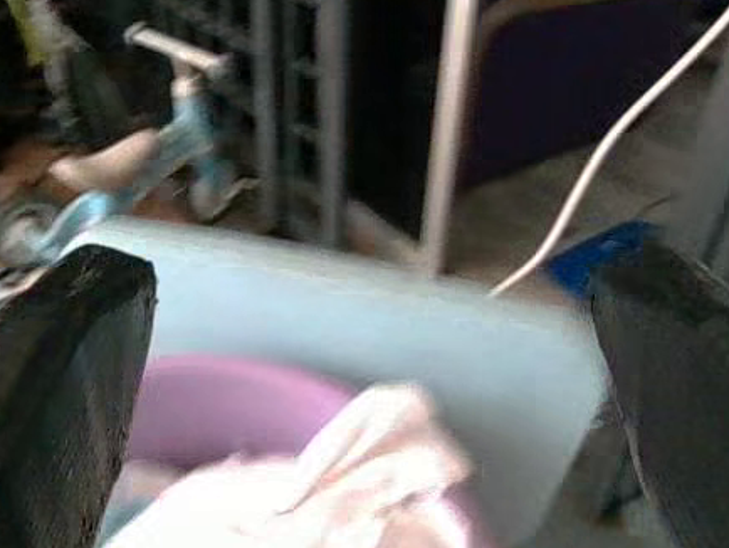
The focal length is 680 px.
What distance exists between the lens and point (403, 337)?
46.6 cm

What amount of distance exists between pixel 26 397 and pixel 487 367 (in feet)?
1.349

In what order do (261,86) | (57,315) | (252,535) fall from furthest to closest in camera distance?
1. (261,86)
2. (252,535)
3. (57,315)

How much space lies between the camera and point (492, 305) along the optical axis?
460 millimetres

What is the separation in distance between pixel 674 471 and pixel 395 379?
1.301ft

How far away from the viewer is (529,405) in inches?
17.96

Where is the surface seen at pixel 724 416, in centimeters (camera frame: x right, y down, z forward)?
(3.8, 1.5, 7.4)

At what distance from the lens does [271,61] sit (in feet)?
4.072

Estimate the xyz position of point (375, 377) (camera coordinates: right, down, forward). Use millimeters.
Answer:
(7, 72, 483)

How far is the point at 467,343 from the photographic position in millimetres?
453

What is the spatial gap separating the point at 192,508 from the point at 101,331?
372mm

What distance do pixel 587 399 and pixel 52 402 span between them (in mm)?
418

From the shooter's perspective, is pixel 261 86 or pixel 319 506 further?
pixel 261 86

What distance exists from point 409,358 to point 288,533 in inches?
5.46

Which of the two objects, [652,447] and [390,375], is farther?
[390,375]

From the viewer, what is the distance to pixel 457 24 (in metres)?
1.069

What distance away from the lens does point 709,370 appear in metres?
0.076

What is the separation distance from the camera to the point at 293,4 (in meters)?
1.187

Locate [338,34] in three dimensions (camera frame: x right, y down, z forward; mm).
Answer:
(-43, -396, 1102)

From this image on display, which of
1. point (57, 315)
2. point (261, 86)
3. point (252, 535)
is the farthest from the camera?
point (261, 86)

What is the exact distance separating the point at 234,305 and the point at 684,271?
0.425m

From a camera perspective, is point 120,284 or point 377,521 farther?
point 377,521

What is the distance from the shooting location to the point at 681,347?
81 mm
